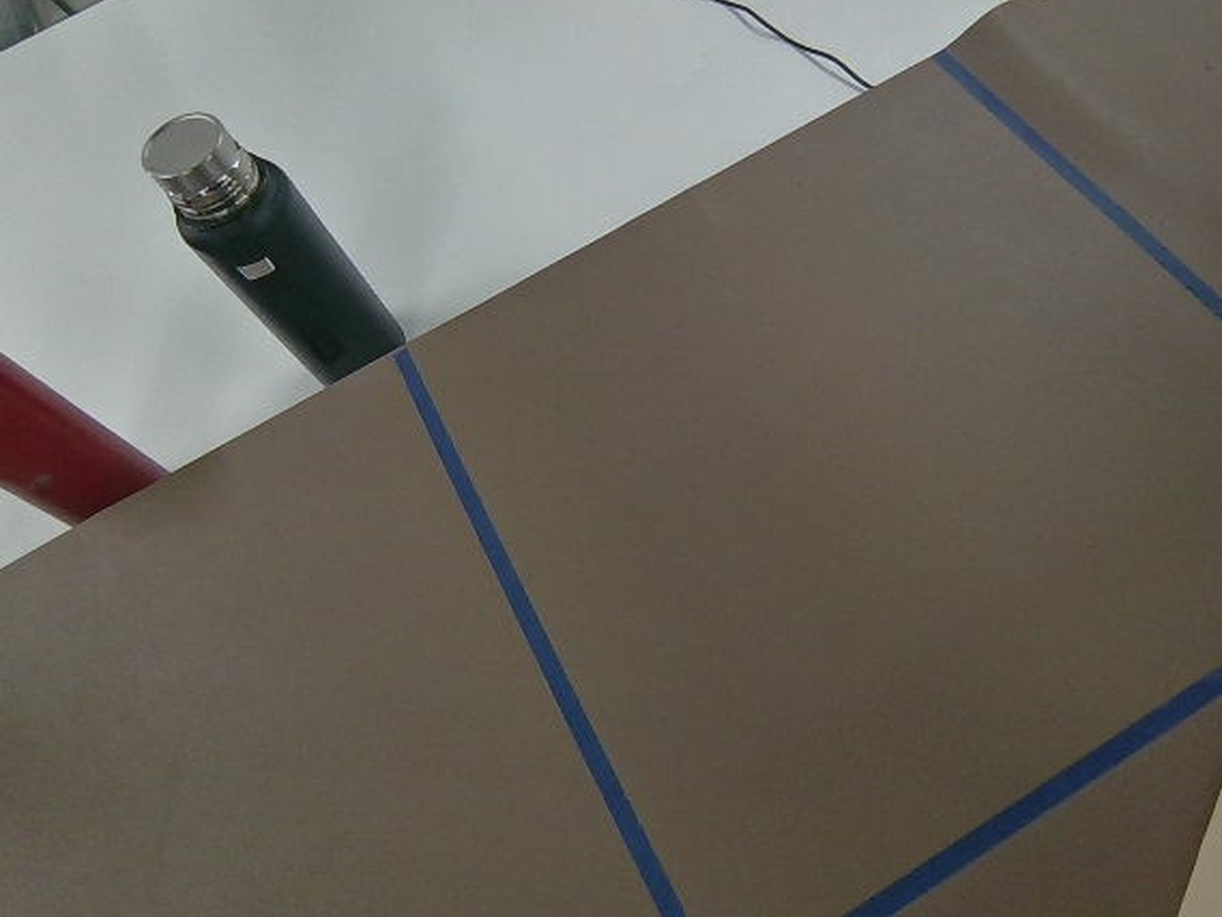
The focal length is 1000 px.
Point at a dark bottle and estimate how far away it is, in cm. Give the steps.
Pixel: (282, 250)
Edges: (222, 280), (313, 212)
Span in the image = √((313 − 222)² + (280 − 212)²) = 114 px
Real span ≈ 6.6 cm
Depth = focal length × real span / span in the image = 1000 × 6.6 / 114 = 57.9 cm
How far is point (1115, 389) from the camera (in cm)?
52.6
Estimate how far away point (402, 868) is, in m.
0.469
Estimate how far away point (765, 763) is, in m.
0.466
